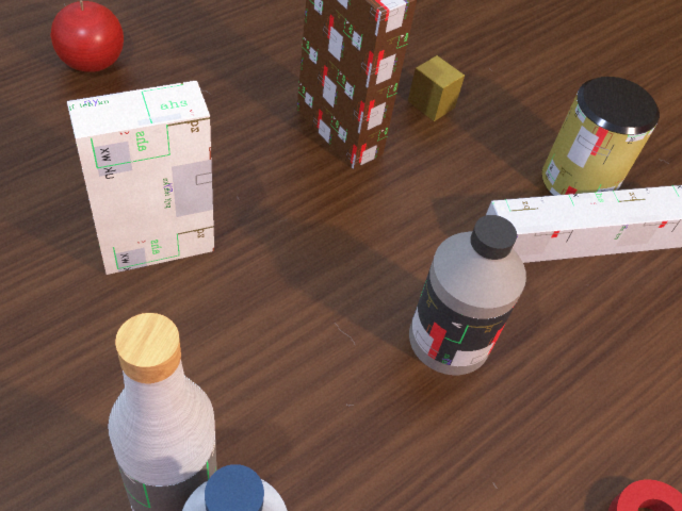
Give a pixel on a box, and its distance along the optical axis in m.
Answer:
[147, 174], 0.591 m

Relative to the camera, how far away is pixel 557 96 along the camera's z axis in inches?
34.31

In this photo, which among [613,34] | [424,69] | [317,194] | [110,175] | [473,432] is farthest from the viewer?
[613,34]

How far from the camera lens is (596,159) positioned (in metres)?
0.717

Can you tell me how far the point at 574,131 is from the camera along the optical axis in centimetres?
71.8

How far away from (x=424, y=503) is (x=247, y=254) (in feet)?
0.854

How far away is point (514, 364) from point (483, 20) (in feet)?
1.517

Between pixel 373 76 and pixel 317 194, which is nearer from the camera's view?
pixel 373 76

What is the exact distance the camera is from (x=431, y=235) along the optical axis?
0.735 meters

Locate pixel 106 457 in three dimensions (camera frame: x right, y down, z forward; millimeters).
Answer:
(-173, 148, 576)

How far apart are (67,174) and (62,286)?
0.128 metres

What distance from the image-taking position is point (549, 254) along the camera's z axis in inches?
28.51

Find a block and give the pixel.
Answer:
[435,87]

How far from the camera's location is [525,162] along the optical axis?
805 millimetres

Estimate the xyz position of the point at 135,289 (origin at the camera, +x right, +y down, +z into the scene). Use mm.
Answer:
(-174, 28, 665)

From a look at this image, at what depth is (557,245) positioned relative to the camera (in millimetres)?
714

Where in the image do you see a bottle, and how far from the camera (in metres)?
(468,297), 0.567 metres

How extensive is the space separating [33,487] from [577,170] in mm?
532

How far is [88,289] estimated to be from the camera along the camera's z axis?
66.0 centimetres

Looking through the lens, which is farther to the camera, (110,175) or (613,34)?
(613,34)
